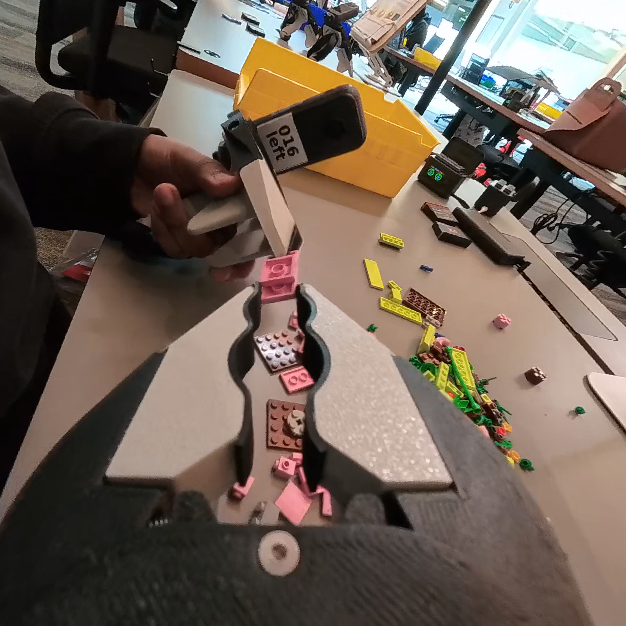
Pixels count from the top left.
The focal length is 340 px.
> Depth comparison between the point at (96, 76) and the point at (33, 411): which is farther?
the point at (96, 76)
> Work out how far the point at (406, 376) is from the camera's viewpoint. A rough figure will do.
9 centimetres
> From the camera, how far is the point at (417, 359)? A rough figure will do.
31 centimetres
> Give me the range from the camera to the point at (265, 485). A rough figure will do.
19 centimetres
> The point at (226, 544) and the point at (15, 261): which is further from the camera?
the point at (15, 261)
> Measure the point at (406, 376) to the point at (96, 76), straight line. A rough figure will do.
123 centimetres
